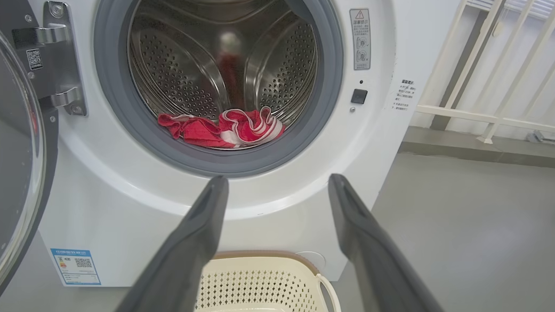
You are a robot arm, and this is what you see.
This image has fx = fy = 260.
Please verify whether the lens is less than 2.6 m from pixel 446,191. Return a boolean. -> True
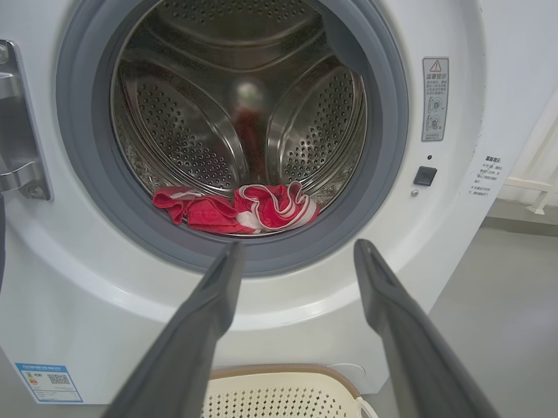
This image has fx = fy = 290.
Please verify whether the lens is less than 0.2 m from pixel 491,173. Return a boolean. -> False
